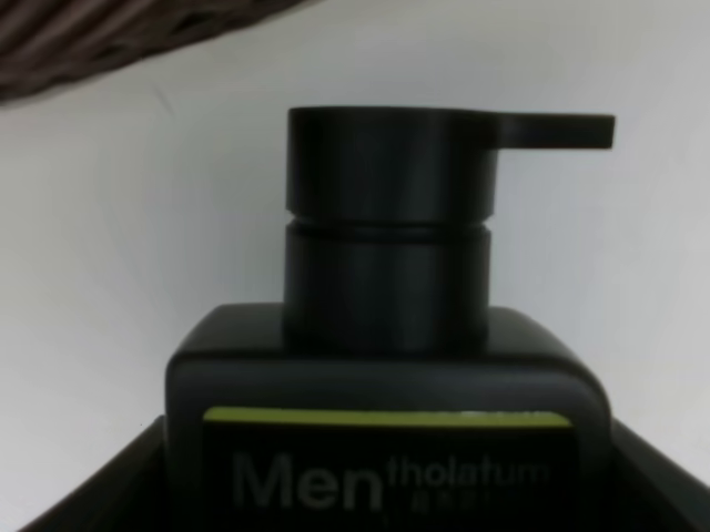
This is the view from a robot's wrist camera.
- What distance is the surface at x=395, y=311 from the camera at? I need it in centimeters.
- 9.4 centimeters
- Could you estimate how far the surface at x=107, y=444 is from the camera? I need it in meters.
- 0.184 meters
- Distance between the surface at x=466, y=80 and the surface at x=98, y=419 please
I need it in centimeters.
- 13.3 centimeters
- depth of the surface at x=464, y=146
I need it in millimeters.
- 94 millimeters
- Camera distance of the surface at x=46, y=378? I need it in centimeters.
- 18.1 centimeters
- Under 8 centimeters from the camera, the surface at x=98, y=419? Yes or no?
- No
